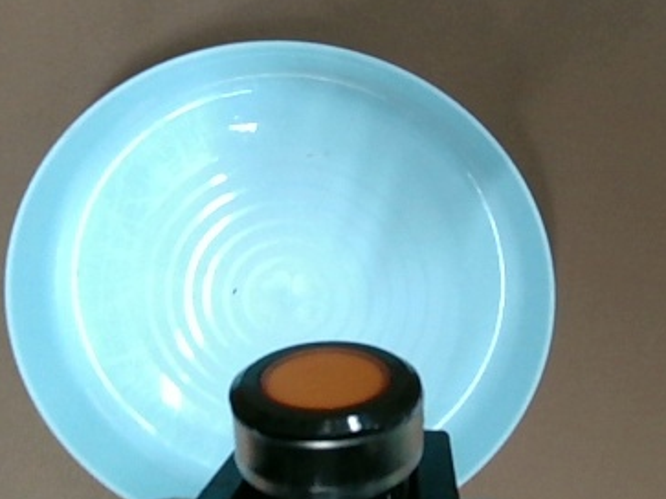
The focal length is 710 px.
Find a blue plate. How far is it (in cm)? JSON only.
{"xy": [259, 199], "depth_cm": 24.2}
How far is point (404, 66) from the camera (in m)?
0.24
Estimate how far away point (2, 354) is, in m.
0.26
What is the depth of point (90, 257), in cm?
24.2
